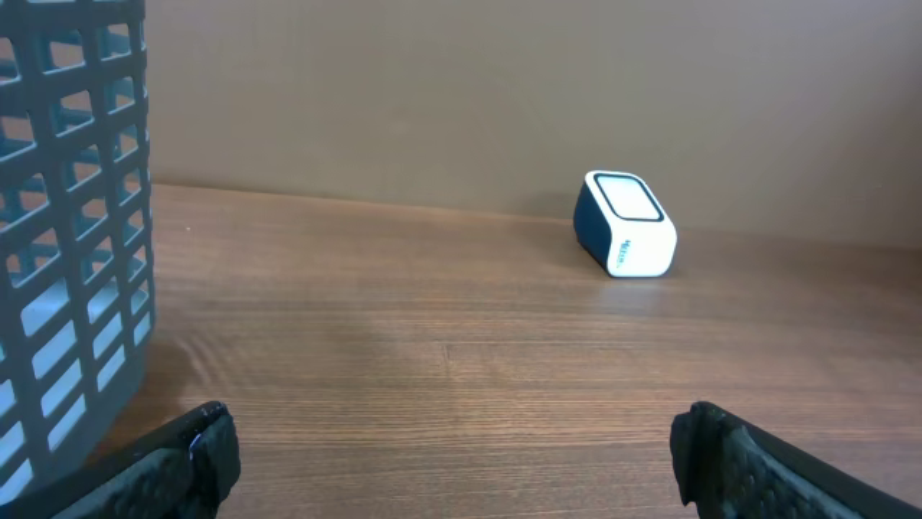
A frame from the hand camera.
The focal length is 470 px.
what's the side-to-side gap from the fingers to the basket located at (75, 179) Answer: That's 6.4 in left.
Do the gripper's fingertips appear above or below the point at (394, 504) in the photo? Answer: The gripper's fingertips appear above the point at (394, 504) in the photo.
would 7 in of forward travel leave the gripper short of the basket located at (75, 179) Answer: No.
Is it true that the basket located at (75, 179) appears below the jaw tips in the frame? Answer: No.
